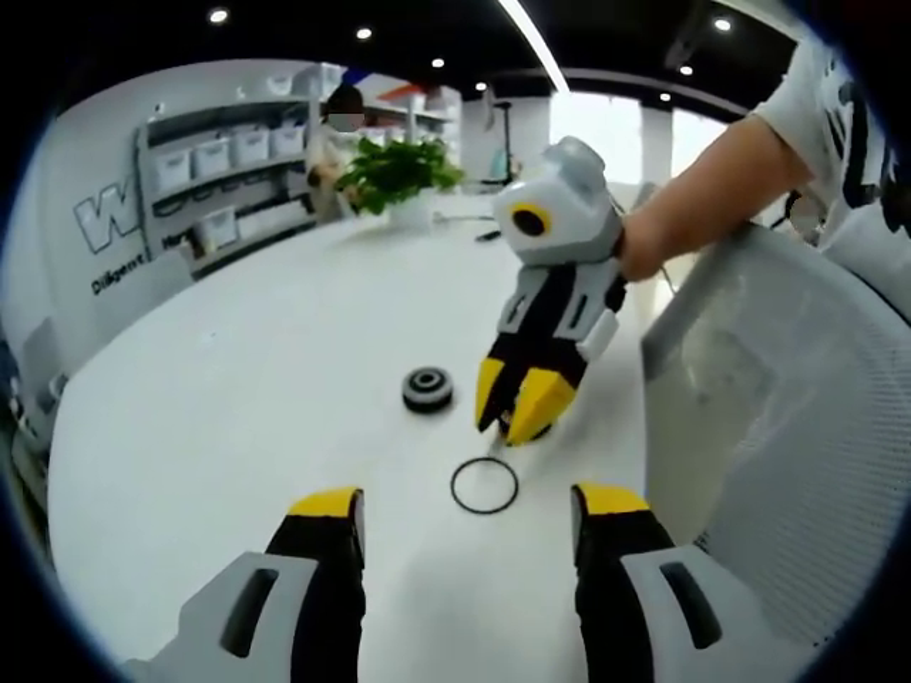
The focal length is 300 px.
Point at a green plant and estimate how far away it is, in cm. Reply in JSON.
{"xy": [390, 174], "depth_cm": 71.1}
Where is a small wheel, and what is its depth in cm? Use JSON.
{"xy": [429, 384], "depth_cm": 23.9}
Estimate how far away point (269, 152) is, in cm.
155.7
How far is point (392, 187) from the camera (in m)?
0.731
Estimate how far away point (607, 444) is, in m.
0.203
